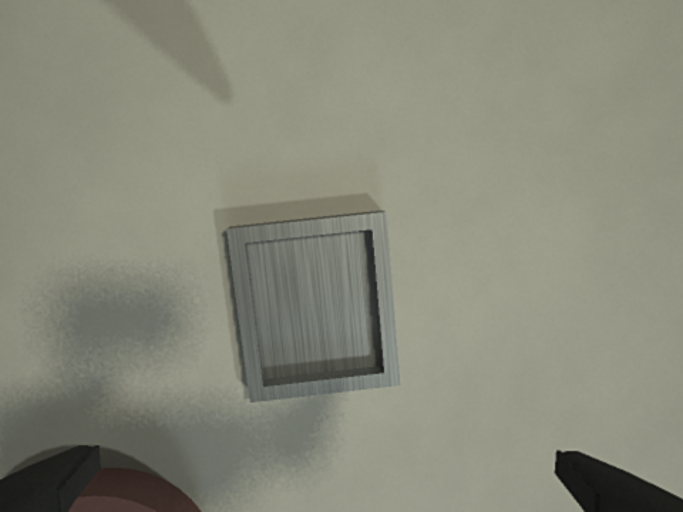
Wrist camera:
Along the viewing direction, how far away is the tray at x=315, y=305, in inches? ~9.9in
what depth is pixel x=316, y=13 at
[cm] ~23.1cm
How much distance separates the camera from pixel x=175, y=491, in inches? ~10.2in
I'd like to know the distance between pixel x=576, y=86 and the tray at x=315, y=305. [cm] ~17.3cm
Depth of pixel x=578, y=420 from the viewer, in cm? ~27.9cm
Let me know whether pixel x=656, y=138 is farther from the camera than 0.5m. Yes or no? No
